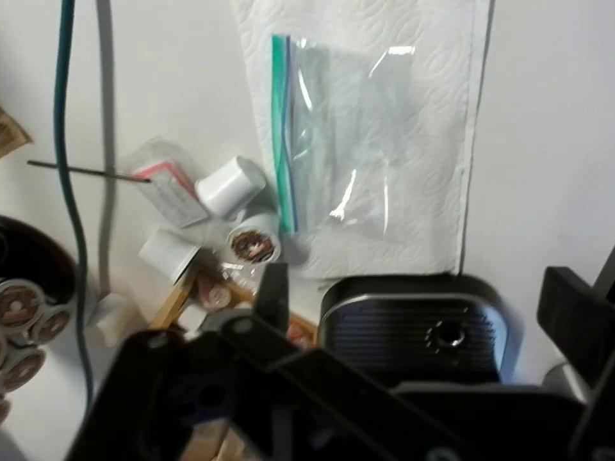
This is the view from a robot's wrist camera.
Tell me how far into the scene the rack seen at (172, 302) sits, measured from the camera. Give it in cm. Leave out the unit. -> 49.3
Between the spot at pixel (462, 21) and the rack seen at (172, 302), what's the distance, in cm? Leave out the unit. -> 37.4
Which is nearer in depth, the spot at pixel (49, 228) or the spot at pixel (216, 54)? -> spot at pixel (216, 54)
